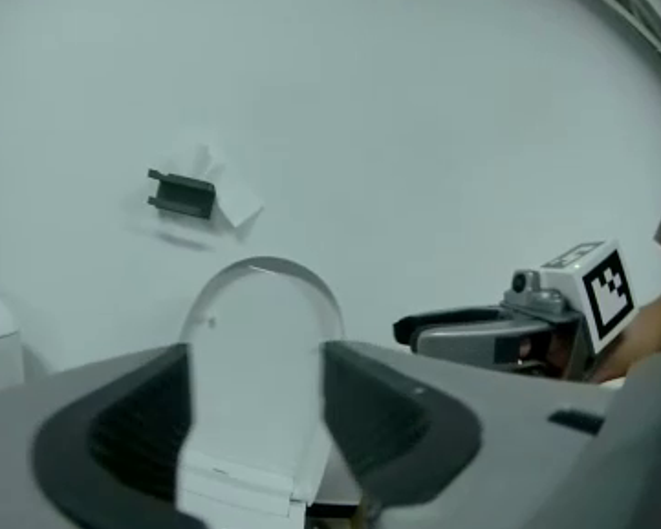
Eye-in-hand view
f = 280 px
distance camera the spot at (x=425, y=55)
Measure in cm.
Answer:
About 76.6 centimeters.
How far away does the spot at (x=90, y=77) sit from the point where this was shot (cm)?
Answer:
About 53.7 centimeters.
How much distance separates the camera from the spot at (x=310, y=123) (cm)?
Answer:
About 72.1 centimeters.
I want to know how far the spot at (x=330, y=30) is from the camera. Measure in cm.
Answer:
About 68.7 centimeters.
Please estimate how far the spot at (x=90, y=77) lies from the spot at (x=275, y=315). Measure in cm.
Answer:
About 95.1 centimeters.
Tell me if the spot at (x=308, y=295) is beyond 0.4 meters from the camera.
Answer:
Yes.
